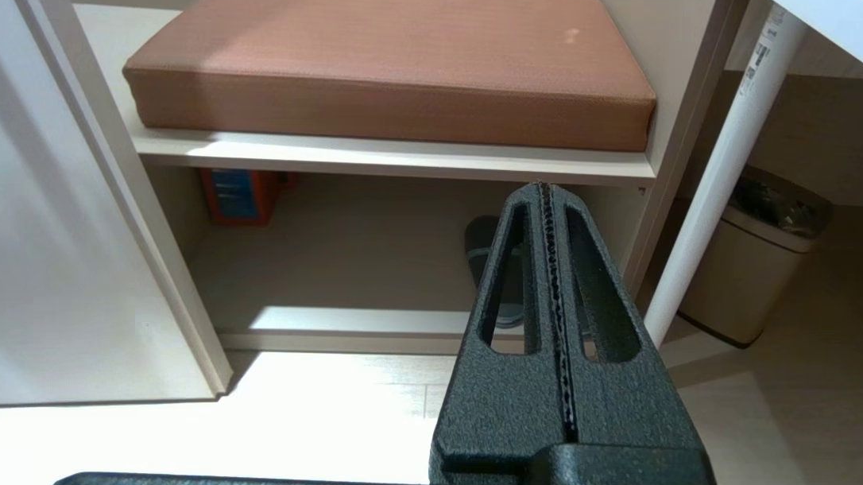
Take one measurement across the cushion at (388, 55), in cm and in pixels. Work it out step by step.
Real span ~ 64.6 cm
Opposite edges: (146, 44), (639, 68)
Apparent span = sqrt((639 - 146)**2 + (68 - 44)**2) = 494 px
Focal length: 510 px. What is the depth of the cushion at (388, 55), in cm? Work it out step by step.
Depth = focal length * real span / apparent span = 510 * 64.6 / 494 = 66.7 cm
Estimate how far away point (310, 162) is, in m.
0.649
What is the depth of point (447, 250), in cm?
103.3
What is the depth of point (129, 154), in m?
0.575
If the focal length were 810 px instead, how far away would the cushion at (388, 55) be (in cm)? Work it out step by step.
Depth = focal length * real span / apparent span = 810 * 64.6 / 494 = 105.9 cm
